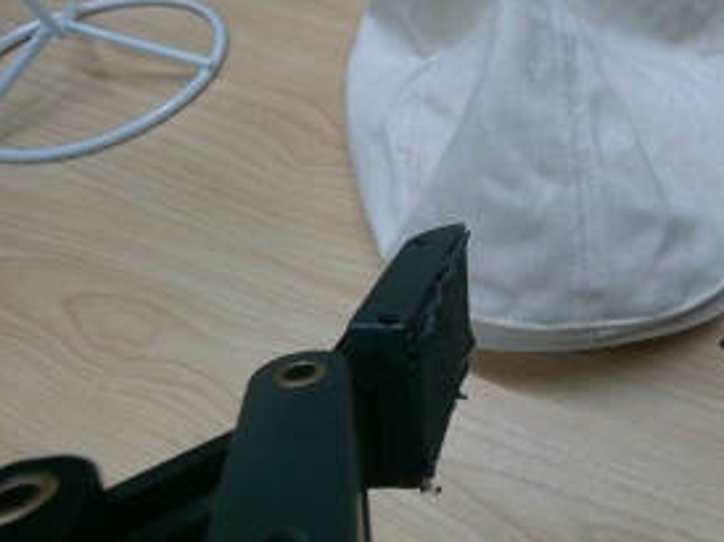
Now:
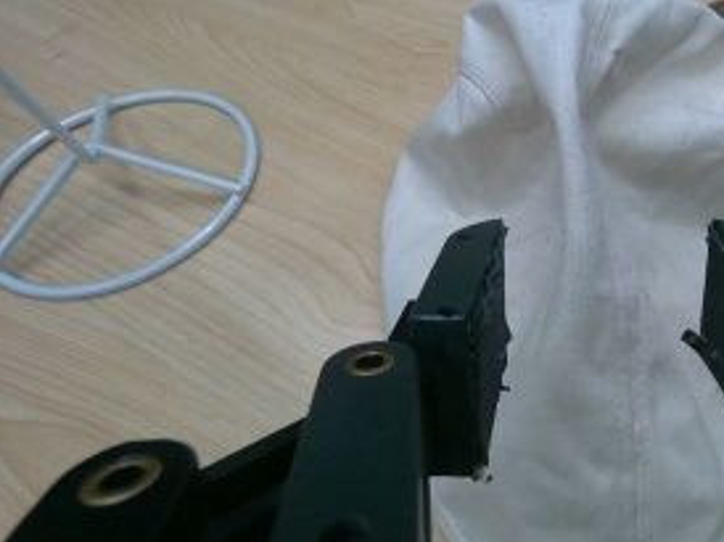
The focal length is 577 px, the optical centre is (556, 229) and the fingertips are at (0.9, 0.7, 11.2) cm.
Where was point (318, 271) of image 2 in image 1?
[287, 125]
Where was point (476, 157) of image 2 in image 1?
out of view
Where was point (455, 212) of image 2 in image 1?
[415, 55]
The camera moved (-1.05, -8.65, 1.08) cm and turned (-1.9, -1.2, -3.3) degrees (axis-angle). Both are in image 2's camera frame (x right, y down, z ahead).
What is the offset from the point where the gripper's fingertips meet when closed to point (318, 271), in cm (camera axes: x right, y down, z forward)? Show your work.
In image 1: (287, 125)
Lens distortion: small
Corrected for the turn = (287, 125) rotated by (1.9, 1.2, 3.3) degrees = (307, 91)
Shift in y = 91 - 271 = -180 px
Pixels from centre = 91 - 229 = -138 px
Depth = (focal length * move down - pixels from centre * move ahead) / shift = (577 * (-8.65) - (-138) * 1.08) / (-180) = (-4991.05 - (-149.04)) / (-180) = -4842.01 / (-180) = 26.9 cm
Right of the camera = (x - centre x) * depth / focal length = (318 - 556) * 26.9 / 577 = -11.1 cm
Down from the camera = (y - centre y) * depth / focal length = (271 - 229) * 26.9 / 577 = 2.0 cm
From the fingertips = (right, down, depth) - fingertips = (-11.1, 2.0, 26.9) - (0.9, 0.7, 11.2) = (-12.0, 1.3, 15.7) cm
Between the fingers? no
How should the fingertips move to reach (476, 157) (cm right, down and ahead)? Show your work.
In image 1: out of view, so can't triangulate
Estimated depth ~ 23.4 cm
Right of the camera = (x - centre x) * depth / focal length = (476 - 556) * 23.4 / 577 = -3.2 cm
Down from the camera = (y - centre y) * depth / focal length = (157 - 229) * 23.4 / 577 = -2.9 cm
From the fingertips = (right, down, depth) - fingertips = (-3.2, -2.9, 23.4) - (0.9, 0.7, 11.2) = (-4.1, -3.6, 12.2) cm
Between the fingers? no
